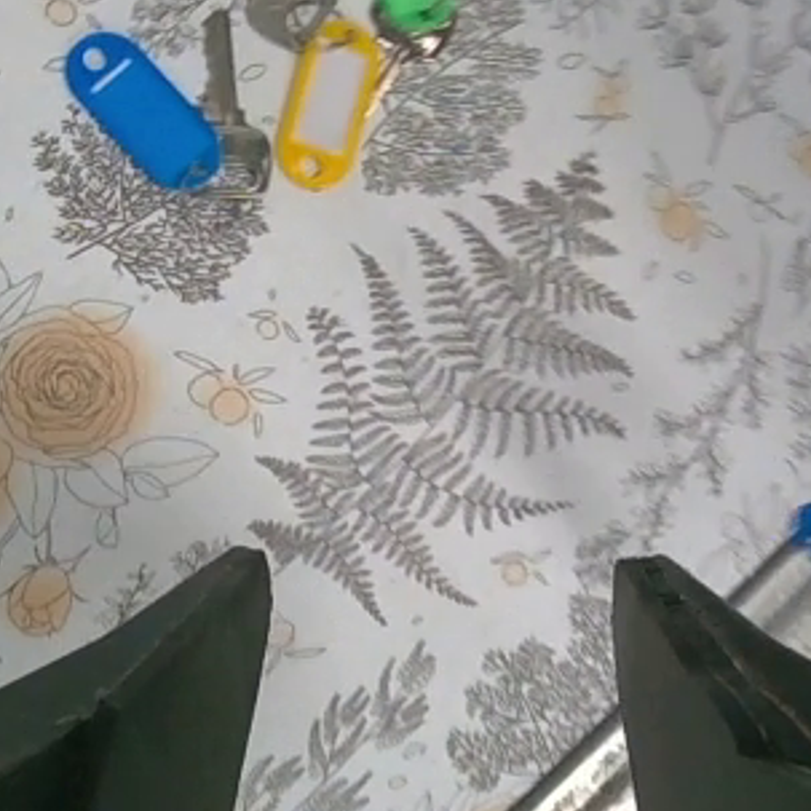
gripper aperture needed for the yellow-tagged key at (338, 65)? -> 0.9 inches
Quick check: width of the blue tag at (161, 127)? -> 0.9 inches
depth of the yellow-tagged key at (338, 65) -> 11.7 inches
